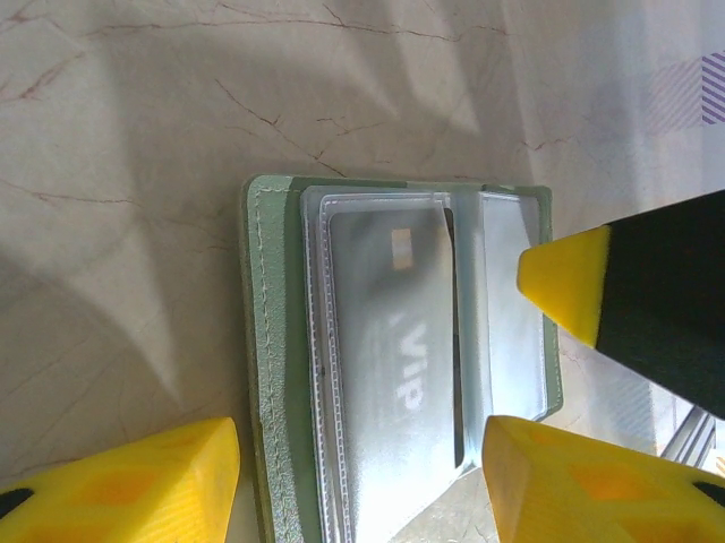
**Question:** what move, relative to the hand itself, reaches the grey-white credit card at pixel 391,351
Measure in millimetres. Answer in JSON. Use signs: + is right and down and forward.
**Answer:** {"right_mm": 9, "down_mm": -1, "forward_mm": 30}

